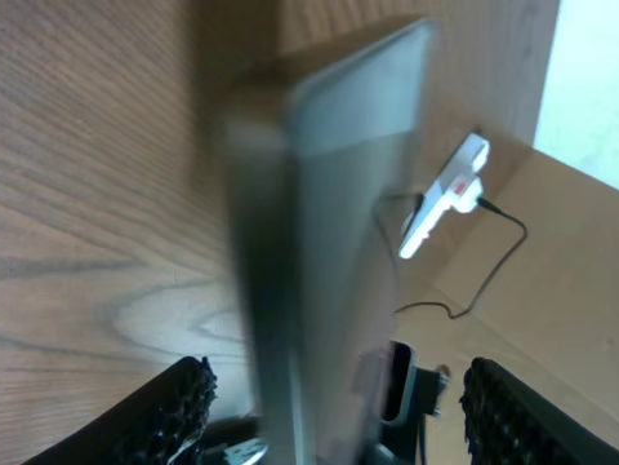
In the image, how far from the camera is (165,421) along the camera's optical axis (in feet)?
0.263

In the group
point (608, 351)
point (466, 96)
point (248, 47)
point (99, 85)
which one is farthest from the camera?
point (608, 351)

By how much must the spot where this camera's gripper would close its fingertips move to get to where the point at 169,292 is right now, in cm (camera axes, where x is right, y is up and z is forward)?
(-10.9, -1.0, 22.2)

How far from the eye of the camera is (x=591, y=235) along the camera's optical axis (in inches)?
34.57

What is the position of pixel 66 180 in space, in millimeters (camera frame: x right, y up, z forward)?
(-118, 26, 213)

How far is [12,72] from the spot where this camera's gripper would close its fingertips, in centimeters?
17.3

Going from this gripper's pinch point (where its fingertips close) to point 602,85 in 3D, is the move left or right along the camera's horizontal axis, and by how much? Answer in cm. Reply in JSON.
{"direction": "right", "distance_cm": 47.7}

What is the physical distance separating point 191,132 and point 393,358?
0.576 feet

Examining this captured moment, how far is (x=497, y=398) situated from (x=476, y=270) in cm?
96.3

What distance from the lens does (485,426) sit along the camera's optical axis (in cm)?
8.8

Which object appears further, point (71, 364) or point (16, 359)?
point (71, 364)

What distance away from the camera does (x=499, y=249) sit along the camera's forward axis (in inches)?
37.79

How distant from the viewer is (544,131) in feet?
2.892

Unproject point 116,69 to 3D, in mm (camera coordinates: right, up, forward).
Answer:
(-88, 75, 198)

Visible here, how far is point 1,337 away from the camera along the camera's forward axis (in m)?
0.240

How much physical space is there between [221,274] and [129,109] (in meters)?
0.168

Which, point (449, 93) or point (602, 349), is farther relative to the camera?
point (602, 349)

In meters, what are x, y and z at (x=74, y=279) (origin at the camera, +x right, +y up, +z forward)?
(-0.135, -0.027, 0.251)

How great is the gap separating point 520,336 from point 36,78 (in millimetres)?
964

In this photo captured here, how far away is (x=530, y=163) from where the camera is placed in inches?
38.38

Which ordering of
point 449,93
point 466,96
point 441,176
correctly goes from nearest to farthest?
point 449,93 < point 466,96 < point 441,176

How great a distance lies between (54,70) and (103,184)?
6.3cm

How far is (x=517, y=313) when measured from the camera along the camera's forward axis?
90.7 centimetres

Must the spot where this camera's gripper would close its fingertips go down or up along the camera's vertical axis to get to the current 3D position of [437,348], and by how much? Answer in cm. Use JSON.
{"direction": "down", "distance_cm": 23.6}

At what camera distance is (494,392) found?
0.082 m

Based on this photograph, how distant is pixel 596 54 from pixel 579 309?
1.716 ft

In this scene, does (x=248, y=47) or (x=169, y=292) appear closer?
(x=248, y=47)
